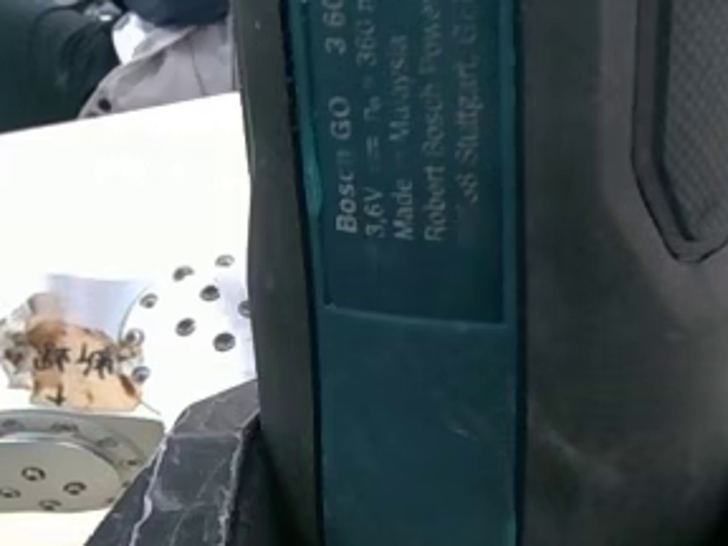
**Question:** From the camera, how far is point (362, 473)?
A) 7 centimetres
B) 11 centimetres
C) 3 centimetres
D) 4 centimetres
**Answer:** A

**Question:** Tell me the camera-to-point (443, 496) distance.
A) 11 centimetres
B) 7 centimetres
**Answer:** B

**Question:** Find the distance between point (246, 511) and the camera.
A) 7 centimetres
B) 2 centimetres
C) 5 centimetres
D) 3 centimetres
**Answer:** A

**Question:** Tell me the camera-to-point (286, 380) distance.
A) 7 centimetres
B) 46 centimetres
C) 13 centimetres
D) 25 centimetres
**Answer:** A

